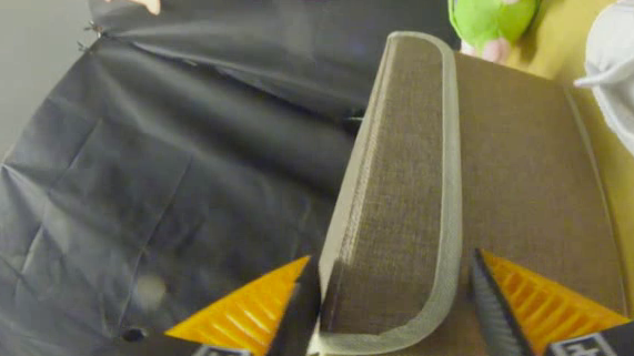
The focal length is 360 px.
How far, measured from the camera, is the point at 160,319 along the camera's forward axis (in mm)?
867

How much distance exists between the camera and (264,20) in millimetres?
1042

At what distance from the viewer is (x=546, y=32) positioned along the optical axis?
31.3 cm

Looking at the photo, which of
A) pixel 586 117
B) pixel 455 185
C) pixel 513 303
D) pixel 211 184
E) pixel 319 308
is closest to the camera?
pixel 513 303

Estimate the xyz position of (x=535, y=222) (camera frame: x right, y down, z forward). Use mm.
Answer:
(115, 32, 171)

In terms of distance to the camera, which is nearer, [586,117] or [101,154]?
[586,117]

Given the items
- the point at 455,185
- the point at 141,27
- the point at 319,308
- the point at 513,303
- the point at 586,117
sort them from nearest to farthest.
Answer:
1. the point at 513,303
2. the point at 319,308
3. the point at 455,185
4. the point at 586,117
5. the point at 141,27

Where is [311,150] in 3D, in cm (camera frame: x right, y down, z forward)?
(-1.8, -9.7, 113.0)

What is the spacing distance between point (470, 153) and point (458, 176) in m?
0.028

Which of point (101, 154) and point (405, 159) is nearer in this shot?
point (405, 159)

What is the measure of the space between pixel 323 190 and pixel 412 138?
2.889 feet

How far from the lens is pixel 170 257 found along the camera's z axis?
96.9 cm

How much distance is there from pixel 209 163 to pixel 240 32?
506mm

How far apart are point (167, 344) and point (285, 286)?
2.17 inches

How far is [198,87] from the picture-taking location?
4.221 feet

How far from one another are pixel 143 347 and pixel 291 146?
3.547ft

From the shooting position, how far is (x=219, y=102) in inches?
49.19

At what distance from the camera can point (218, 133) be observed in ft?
3.946

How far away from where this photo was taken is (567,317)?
83 millimetres

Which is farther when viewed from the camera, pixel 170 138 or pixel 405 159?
pixel 170 138

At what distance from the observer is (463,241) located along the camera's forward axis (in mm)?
161

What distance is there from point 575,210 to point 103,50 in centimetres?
192.8

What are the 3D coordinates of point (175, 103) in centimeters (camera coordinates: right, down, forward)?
(-54.1, -29.3, 127.9)
